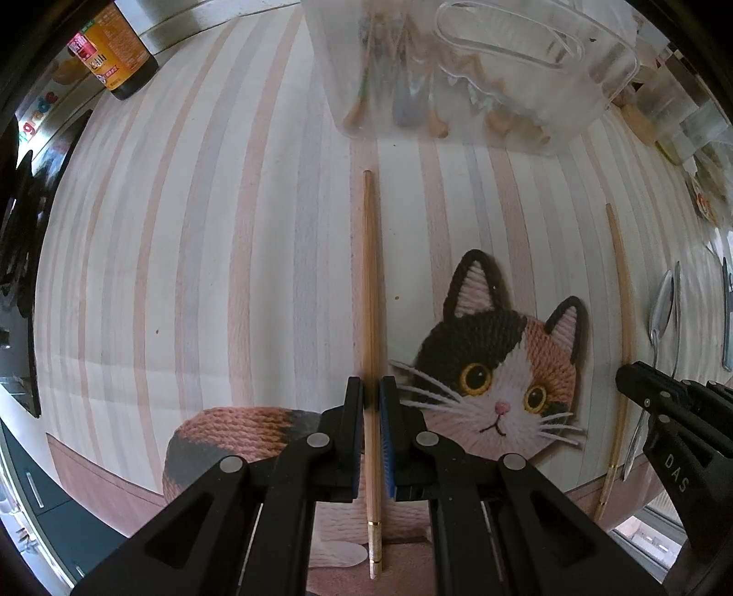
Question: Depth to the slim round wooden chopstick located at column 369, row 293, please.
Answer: Relative to the camera, the slim round wooden chopstick located at column 369, row 293 sits at a depth of 12.7 centimeters.

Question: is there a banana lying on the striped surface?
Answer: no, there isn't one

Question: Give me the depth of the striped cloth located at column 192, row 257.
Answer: From the viewpoint of this photo, the striped cloth located at column 192, row 257 is 12.9 centimeters away.

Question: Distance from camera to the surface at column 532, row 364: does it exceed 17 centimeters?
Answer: No

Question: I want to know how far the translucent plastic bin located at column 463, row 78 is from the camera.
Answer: The distance from the camera to the translucent plastic bin located at column 463, row 78 is 8.8 centimeters.

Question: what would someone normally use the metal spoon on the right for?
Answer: it's used for scooping, stirring or eating food.

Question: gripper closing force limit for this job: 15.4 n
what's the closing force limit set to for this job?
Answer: 15.4 n

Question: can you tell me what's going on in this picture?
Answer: a black gripper is positioned over a thin wooden stick on a striped surface with a cat design, with another stick, a spoon, a clear plastic container and a bottle around it.

